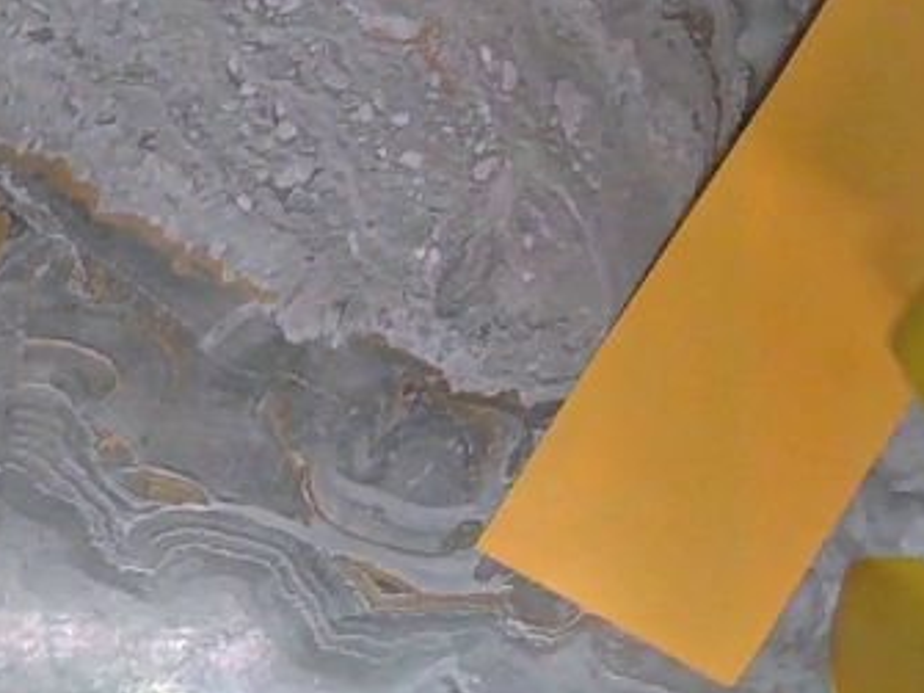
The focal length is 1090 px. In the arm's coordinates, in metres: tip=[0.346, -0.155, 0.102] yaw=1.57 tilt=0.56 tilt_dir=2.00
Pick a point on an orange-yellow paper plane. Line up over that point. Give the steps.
Orange-yellow paper plane: pixel (707, 451)
Where the gripper would land: (87, 336)
Error right in the picture ≈ 0.137 m
Error up in the picture ≈ -0.051 m
Picture right, in the arm's axes = (cos(yaw), sin(yaw)) = (cos(1.57), sin(1.57)) = (0.001, 1.000)
Picture up, in the arm's axes = (-sin(yaw), cos(yaw)) = (-1.000, 0.001)
Move = error right × picture right + error up × picture up = 0.137 × (0.001, 1.000) + (-0.051) × (-1.000, 0.001) = (0.051, 0.137) m
Goal = tip + move = (0.346, -0.155) + (0.051, 0.137) = (0.397, -0.018) m
Length of the move = √(0.051² + 0.137²) = 0.146 m
Lined up before moving (within 0.02 m)? 0.146 ≥ 0.02, so no
